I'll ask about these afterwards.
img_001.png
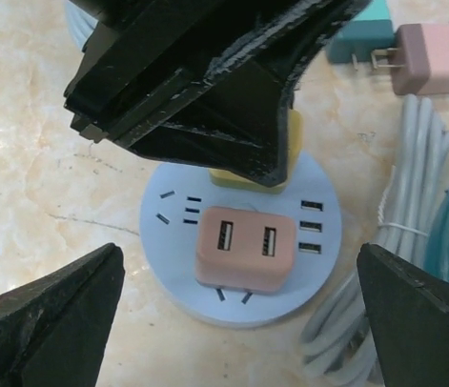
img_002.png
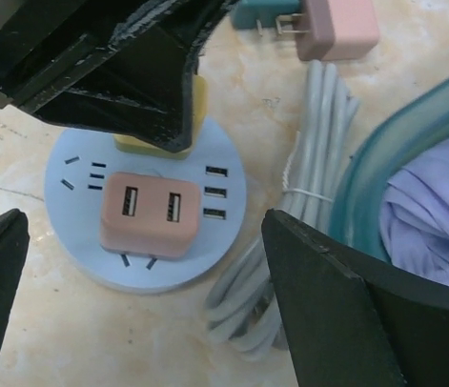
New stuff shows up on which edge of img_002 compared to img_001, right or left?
right
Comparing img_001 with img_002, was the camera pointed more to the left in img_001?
yes
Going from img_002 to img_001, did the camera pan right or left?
left
